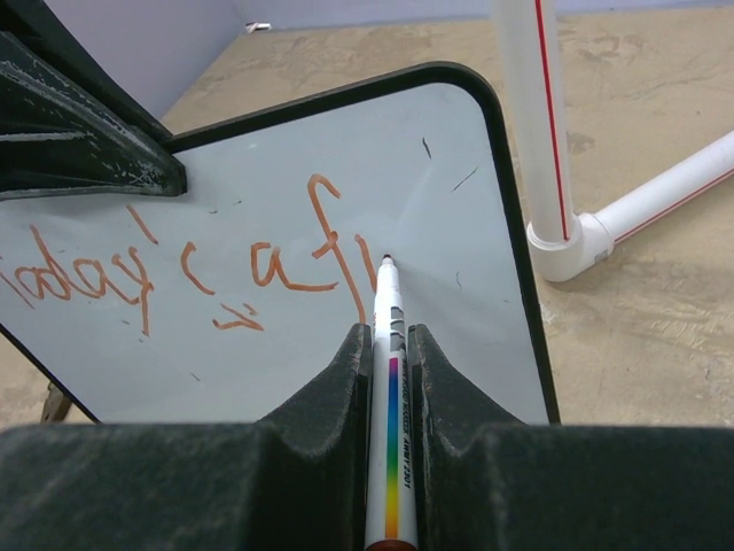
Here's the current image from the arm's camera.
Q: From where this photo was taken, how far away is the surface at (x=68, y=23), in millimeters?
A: 645
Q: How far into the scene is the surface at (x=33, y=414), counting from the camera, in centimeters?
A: 47.2
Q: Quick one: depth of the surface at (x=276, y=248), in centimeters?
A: 21.3
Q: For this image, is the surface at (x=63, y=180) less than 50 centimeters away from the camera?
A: yes
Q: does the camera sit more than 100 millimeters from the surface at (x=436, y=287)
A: yes
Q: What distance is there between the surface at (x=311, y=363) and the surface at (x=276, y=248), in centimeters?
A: 7.0
